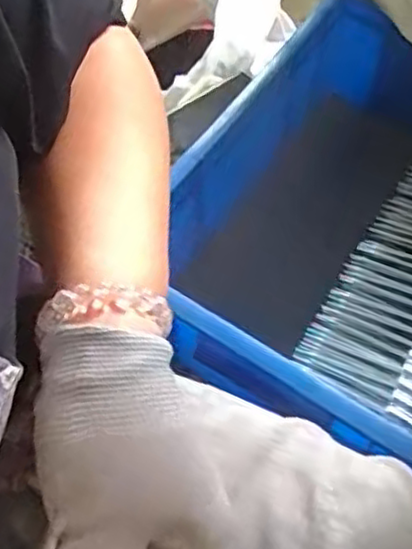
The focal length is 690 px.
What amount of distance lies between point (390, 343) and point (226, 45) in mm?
443

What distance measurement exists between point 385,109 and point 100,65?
433 mm

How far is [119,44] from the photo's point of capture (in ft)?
1.248

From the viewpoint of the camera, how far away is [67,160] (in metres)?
0.329

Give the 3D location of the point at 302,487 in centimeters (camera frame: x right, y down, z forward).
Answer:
(5.2, 11.3, 39.2)

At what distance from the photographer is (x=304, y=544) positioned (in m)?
0.373

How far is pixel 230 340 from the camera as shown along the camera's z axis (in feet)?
1.602

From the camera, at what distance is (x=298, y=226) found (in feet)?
2.417

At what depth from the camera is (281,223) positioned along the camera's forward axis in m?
0.740

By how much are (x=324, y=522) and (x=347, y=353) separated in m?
0.210

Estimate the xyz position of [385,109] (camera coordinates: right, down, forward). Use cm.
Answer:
(18.9, -17.4, 70.9)

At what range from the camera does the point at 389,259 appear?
61.9 cm

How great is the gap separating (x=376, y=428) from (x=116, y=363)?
9.57 inches

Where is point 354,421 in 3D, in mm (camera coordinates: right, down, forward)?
(97, 93, 465)

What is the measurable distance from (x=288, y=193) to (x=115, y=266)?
18.52 inches

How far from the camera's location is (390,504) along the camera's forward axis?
1.267ft

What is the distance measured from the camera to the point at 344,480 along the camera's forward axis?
39.7 centimetres
